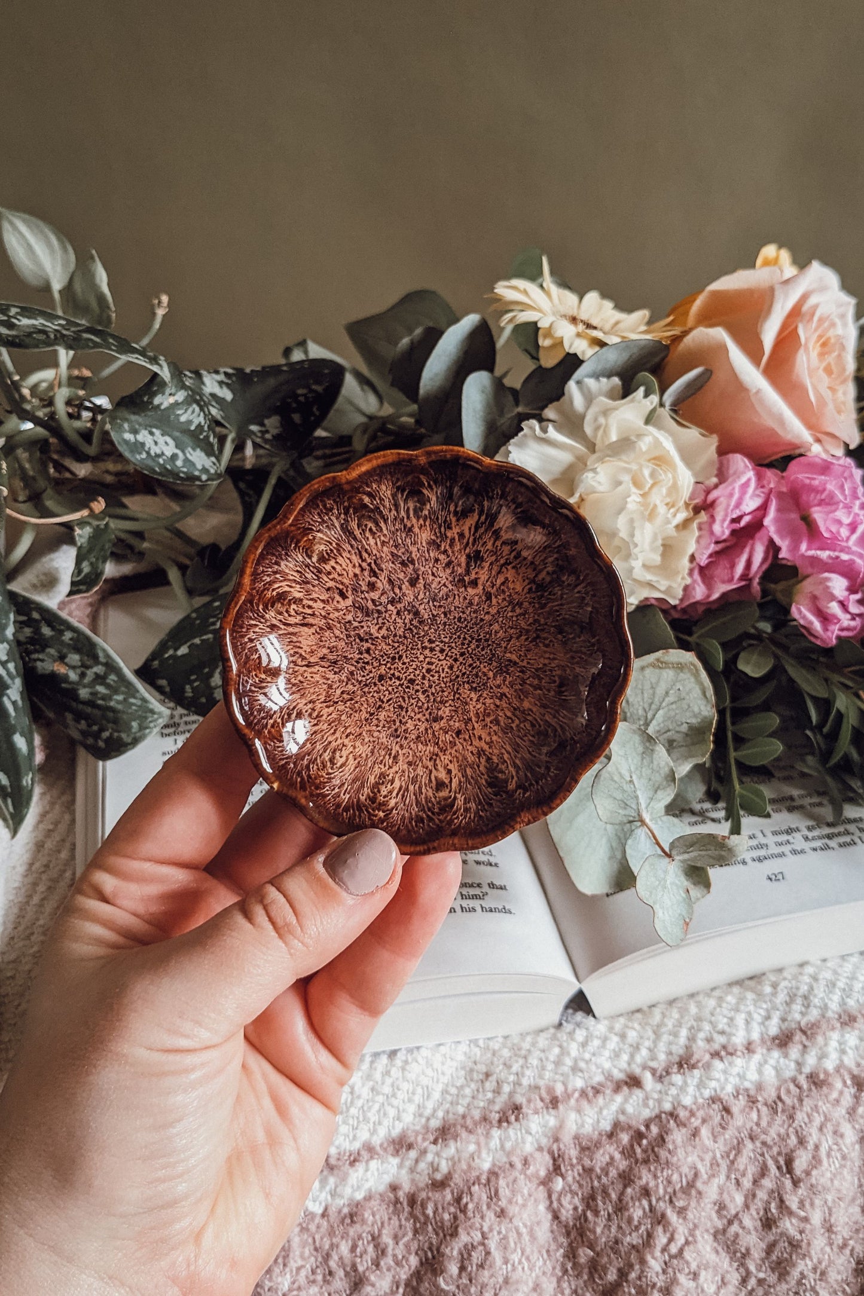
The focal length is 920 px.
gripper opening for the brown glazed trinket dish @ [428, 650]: 10.3 cm.
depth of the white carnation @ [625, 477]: 25.5 cm.
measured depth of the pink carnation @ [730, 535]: 28.5 cm.
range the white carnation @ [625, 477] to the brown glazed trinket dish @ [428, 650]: 7.4 cm.
